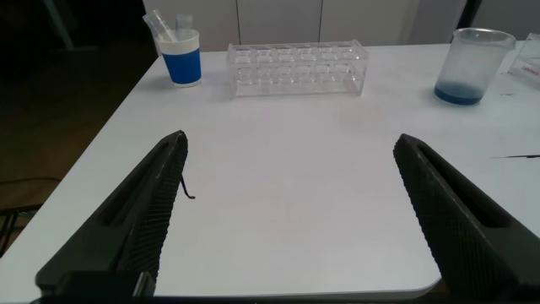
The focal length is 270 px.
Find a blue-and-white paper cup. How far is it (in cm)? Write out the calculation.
Position in the image: (180, 53)
Opposite edges: (177, 31), (181, 86)
Size in pixels = sqrt((181 - 177)^2 + (86 - 31)^2) = 55 px
Actual size: about 10.5 cm
Distance = focal length * actual size / size in pixels = 270 * 10.5 / 55 = 51.5 cm
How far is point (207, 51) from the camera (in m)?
1.356
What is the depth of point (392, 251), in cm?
26.1
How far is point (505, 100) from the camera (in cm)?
46.2
